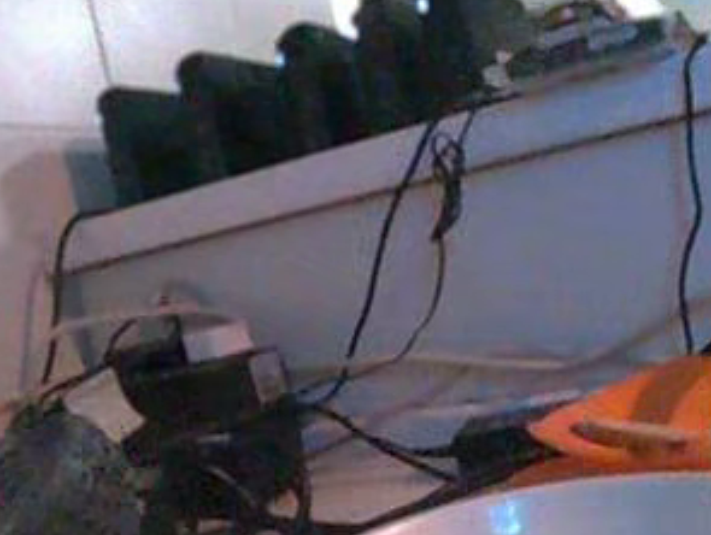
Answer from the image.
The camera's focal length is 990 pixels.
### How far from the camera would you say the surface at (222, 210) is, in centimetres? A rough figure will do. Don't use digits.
Seventy-two centimetres.

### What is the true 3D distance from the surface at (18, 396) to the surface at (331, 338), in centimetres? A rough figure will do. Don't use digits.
Twenty-five centimetres.

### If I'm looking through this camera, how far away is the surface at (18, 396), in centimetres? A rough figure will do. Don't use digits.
Seventy-four centimetres.

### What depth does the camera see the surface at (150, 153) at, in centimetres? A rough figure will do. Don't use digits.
Eighty-one centimetres.

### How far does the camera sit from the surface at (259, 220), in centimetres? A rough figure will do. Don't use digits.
Seventy-one centimetres.

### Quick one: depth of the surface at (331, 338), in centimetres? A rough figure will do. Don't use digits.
Seventy centimetres.

